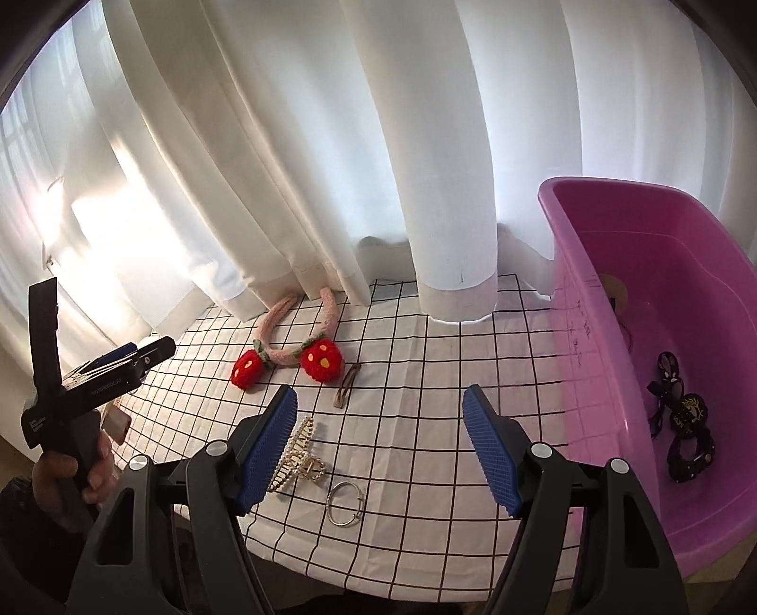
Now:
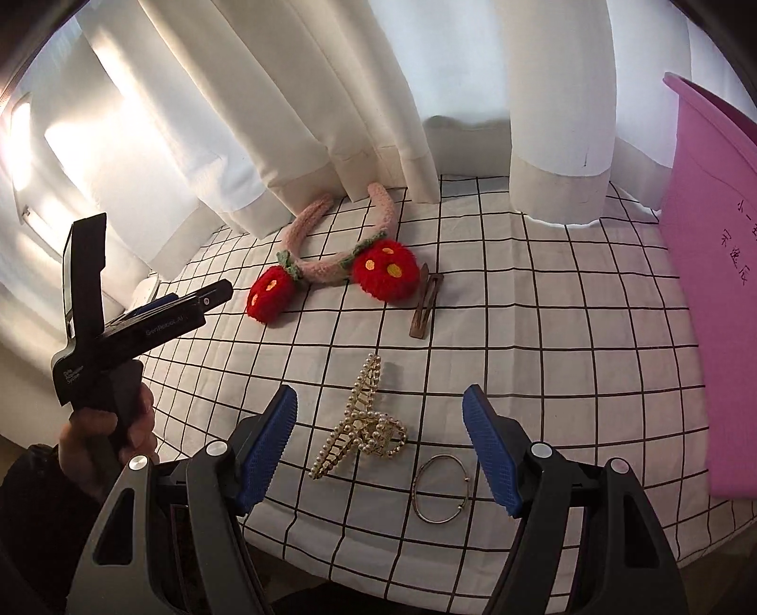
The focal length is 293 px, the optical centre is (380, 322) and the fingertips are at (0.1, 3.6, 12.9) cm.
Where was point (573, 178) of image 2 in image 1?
[455, 291]
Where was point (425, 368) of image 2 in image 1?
[340, 427]
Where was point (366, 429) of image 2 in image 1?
[301, 462]
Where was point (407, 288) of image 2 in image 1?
[333, 374]
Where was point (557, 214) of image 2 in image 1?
[450, 315]
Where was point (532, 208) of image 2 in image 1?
[431, 312]
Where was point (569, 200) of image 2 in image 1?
[456, 306]
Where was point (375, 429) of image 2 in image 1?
[306, 463]
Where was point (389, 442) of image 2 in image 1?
[314, 472]
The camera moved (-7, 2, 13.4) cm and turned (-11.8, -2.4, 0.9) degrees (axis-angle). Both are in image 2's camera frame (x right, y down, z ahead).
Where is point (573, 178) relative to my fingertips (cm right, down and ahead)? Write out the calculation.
In image 1: (455, 291)
Lens distortion: too large to triangulate
Depth ≈ 19.8 cm
Right of the camera ≈ 17.6 cm
Down from the camera ≈ -13.1 cm
From the fingertips = (right, down, depth) - fingertips = (17.6, -13.1, 19.8) - (0.1, 3.6, 12.9) = (17.5, -16.7, 6.9) cm
Would closing now pinch that exact spot? no
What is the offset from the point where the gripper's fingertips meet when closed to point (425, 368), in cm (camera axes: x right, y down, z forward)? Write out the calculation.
In image 1: (340, 427)
Lens distortion: small
With the camera's turn undone = (340, 427) rotated by (11.8, 2.4, -0.9) degrees = (355, 363)
Parallax in x = 355 - 425 = -70 px
Pixels from centre = 355 - 380 = -25 px
Depth = (focal length × move right - pixels from centre × move ahead) / parallax = (293 × (-7) - (-25) × 13.4) / (-70) = (-2051 - (-335)) / (-70) = -1716 / (-70) = 24.5 cm
Right of the camera = (x - centre x) × depth / focal length = (425 - 380) × 24.5 / 293 = 3.8 cm
Down from the camera = (y - centre y) × depth / focal length = (368 - 322) × 24.5 / 293 = 3.8 cm
From the fingertips = (right, down, depth) - fingertips = (3.8, 3.8, 24.5) - (0.1, 3.6, 12.9) = (3.7, 0.2, 11.6) cm
Would closing now pinch that exact spot? no
